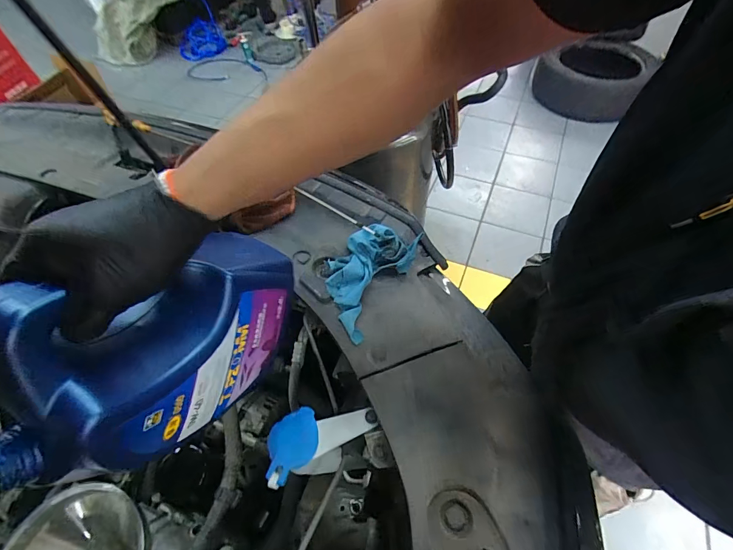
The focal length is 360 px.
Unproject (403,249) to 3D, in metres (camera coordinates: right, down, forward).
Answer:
(0.055, -0.037, 0.539)

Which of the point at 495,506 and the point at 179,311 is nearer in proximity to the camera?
the point at 179,311

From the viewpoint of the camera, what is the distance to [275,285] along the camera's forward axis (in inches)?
15.77

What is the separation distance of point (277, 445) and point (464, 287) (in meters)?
1.502

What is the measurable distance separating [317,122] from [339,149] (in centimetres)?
3.0

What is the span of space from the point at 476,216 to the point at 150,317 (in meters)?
1.963

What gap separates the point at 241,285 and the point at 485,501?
1.038 feet

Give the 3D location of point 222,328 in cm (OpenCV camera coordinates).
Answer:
(-13.3, 5.0, 33.7)

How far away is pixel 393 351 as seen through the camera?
454 mm

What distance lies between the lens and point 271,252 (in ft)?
1.410

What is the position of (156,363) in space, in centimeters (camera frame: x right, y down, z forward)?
(-17.1, 7.3, 29.8)

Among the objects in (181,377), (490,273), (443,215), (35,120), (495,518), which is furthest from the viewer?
(443,215)

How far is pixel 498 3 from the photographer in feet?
1.000

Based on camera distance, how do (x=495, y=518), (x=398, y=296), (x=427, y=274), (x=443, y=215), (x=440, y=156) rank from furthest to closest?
(x=443, y=215) → (x=440, y=156) → (x=427, y=274) → (x=398, y=296) → (x=495, y=518)

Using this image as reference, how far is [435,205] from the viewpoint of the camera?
80.89 inches

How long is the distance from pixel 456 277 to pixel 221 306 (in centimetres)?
156.8

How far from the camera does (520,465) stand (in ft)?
1.231

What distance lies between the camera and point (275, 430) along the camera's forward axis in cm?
39.7

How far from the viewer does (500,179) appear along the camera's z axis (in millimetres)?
2193

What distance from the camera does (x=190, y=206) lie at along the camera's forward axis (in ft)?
0.832

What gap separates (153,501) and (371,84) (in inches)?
25.23

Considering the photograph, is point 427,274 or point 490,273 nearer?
point 427,274
